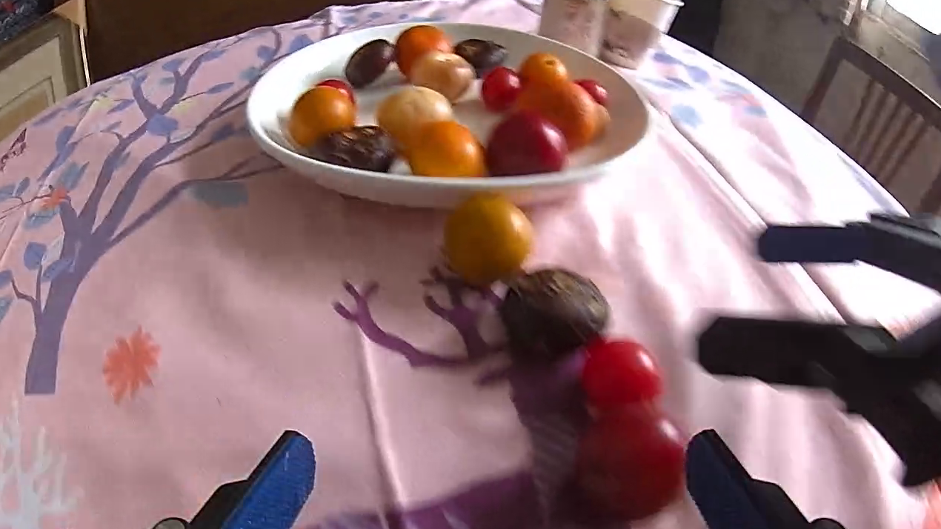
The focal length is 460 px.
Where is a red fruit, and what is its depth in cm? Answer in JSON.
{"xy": [527, 144], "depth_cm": 20.4}
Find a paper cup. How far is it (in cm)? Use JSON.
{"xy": [643, 13], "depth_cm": 35.0}
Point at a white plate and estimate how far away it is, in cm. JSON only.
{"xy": [273, 97], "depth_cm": 24.3}
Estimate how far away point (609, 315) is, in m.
0.178
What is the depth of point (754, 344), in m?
0.103
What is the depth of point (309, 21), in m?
0.391
